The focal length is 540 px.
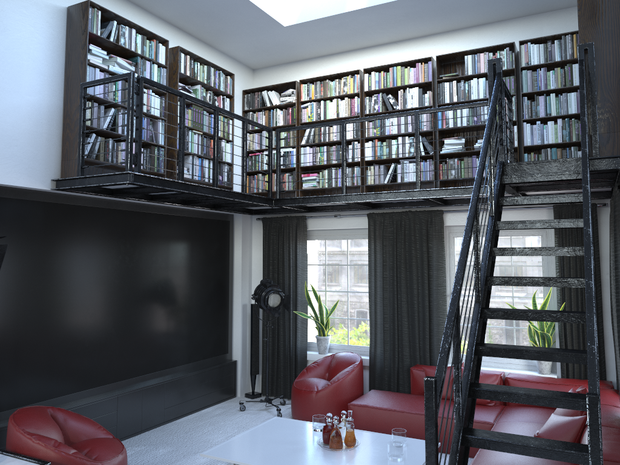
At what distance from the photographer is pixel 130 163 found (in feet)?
14.3

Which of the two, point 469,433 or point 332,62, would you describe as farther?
point 332,62

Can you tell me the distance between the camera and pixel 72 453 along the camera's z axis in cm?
367

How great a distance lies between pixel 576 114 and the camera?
5470 mm

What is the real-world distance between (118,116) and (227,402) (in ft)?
12.5

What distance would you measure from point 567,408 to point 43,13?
197 inches

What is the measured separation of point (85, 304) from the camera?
5.16 m

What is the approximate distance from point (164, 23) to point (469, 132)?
3712 millimetres

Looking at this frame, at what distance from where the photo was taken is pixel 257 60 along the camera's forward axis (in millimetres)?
7367

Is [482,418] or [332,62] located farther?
[332,62]

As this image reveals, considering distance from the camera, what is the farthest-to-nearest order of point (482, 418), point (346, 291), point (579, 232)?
point (346, 291) > point (579, 232) > point (482, 418)

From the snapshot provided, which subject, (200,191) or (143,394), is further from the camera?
(143,394)

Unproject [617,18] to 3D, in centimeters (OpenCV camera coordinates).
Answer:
(218, -136, 380)

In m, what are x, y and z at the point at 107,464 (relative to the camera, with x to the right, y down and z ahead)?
(-1.44, 1.79, 3.80)

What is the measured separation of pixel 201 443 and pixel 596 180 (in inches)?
171

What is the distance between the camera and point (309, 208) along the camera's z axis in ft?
23.2

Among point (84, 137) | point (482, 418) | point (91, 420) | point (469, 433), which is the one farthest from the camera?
point (482, 418)

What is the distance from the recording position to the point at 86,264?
5190mm

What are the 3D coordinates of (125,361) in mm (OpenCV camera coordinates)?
(-1912, 1557, 5564)

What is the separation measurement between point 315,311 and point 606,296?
3273 millimetres

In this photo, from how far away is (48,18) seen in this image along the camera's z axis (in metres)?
4.80

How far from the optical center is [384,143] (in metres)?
6.41

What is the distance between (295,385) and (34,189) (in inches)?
135
